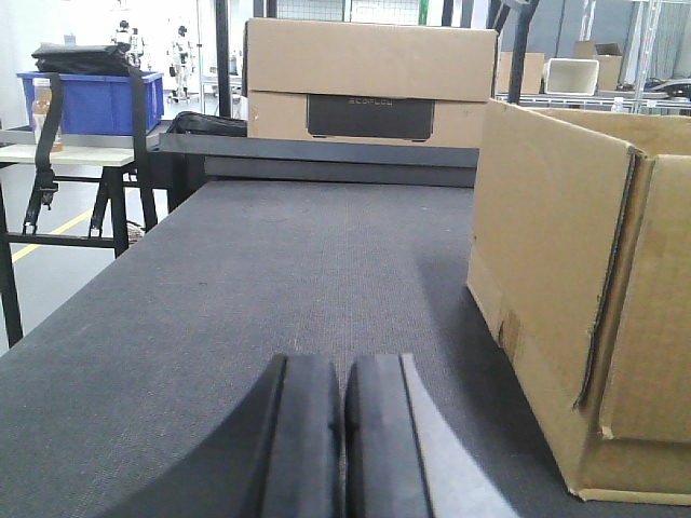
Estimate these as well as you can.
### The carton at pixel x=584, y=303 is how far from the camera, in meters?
I'd estimate 0.282 m.

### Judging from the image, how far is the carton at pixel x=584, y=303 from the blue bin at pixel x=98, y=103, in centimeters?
Around 137.9 cm.

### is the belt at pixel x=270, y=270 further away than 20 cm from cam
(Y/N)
Y.

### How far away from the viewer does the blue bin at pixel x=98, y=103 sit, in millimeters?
It's 1387 mm away.

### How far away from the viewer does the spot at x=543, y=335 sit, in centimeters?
33.9 cm or so.

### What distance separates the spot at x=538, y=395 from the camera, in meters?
Approximately 0.353 m.

